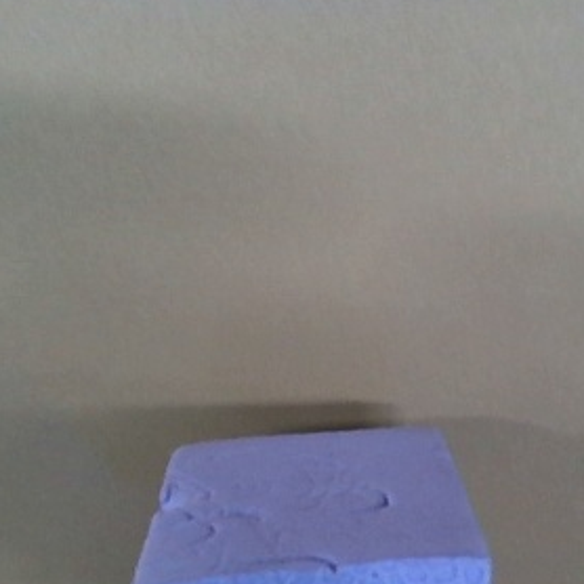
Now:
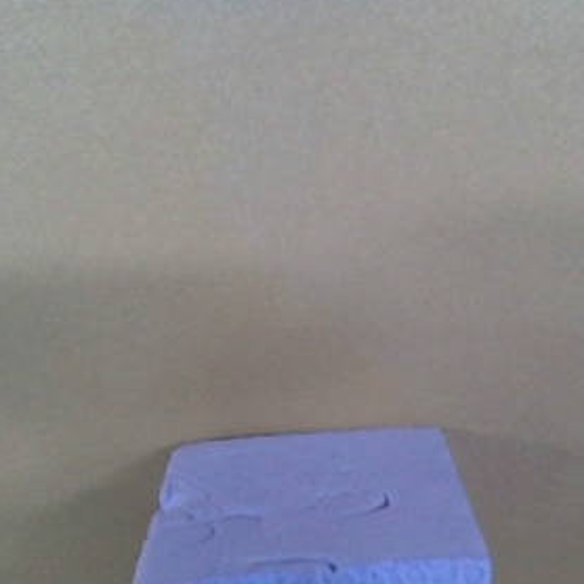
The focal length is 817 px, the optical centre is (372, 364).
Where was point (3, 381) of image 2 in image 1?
out of view
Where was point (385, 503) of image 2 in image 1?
moved
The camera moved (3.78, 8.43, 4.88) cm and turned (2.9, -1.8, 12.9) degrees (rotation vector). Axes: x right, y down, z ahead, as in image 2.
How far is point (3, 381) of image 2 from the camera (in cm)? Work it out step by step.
In image 1: out of view, so can't triangulate
Estimated depth ≈ 17.7 cm
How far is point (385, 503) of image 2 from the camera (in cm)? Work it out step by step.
In image 1: it moved, so can't triangulate
Estimated depth ≈ 14.7 cm
